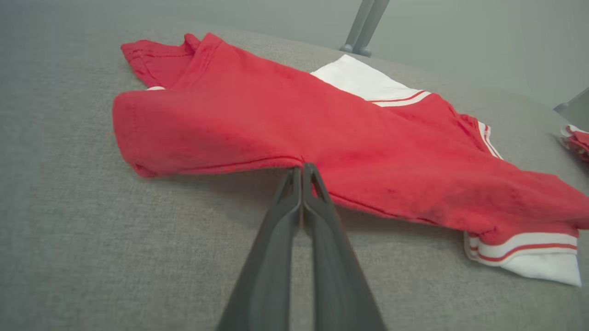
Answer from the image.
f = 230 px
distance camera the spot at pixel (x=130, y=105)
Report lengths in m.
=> I'd say 0.129 meters.
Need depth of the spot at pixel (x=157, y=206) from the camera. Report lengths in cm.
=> I'd estimate 14.0 centimeters.
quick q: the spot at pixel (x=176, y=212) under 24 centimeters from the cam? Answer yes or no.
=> Yes.
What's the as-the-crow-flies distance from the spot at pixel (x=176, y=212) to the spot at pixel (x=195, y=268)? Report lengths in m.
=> Approximately 0.036 meters.
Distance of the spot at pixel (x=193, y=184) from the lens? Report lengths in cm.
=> 15.3 centimeters or so.
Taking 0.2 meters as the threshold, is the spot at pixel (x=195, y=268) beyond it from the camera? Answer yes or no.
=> No.
